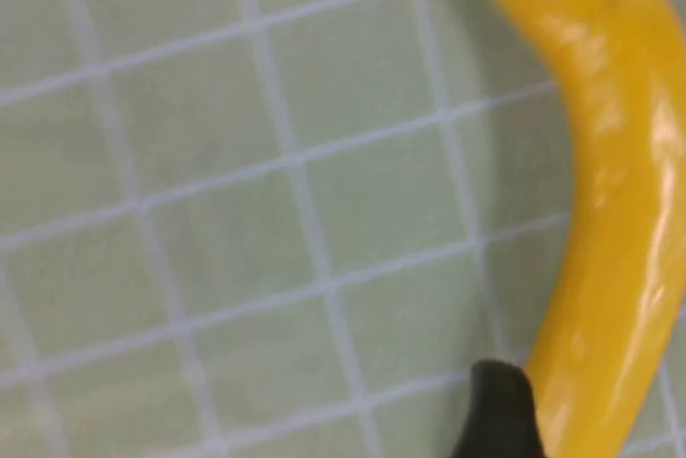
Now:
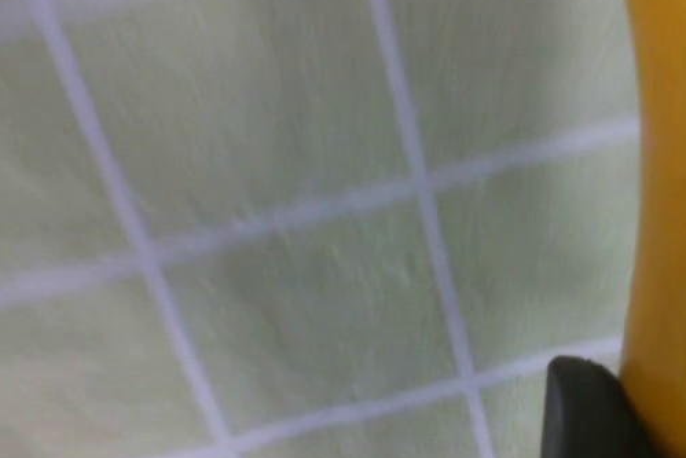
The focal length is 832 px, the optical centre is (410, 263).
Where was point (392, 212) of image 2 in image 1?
[454, 264]
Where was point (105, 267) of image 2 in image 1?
[294, 299]
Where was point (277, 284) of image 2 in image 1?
[389, 307]
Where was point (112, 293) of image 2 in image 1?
[297, 315]
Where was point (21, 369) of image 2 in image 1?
[243, 362]
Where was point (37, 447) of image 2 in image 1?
[248, 412]
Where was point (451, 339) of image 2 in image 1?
[491, 340]
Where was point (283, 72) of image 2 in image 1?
[395, 188]
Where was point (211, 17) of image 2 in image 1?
[358, 162]
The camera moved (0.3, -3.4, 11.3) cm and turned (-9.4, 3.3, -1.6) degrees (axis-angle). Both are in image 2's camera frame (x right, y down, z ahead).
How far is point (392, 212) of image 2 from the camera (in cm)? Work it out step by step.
Match in image 1: (454, 264)
Lens distortion: small
Without the rotation = (454, 264) rotated by (9.4, -3.3, 1.6) degrees = (408, 127)
Shift in y = 127 - 212 = -85 px
Pixels from centre = 127 - 263 = -136 px
Depth = (focal length * move down - pixels from centre * move ahead) / shift = (832 * (-3.4) - (-136) * 11.3) / (-85) = (-2828.8 - (-1536.8)) / (-85) = -1292 / (-85) = 15.2 cm
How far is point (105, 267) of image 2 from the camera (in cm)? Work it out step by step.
Match in image 1: (294, 299)
Lens distortion: small
Without the rotation = (294, 299) rotated by (9.4, -3.3, 1.6) degrees = (245, 158)
Shift in x = 245 - 105 = 140 px
Pixels from centre = 245 - 410 = -165 px
Depth = (focal length * move right - pixels from centre * move ahead) / shift = (832 * 0.3 - (-165) * 11.3) / 140 = (249.6 - (-1864.5)) / 140 = 2114.1 / 140 = 15.1 cm
